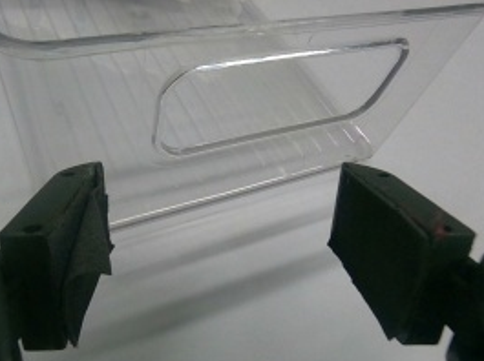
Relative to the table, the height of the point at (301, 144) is 0 millimetres.
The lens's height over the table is 128 millimetres.
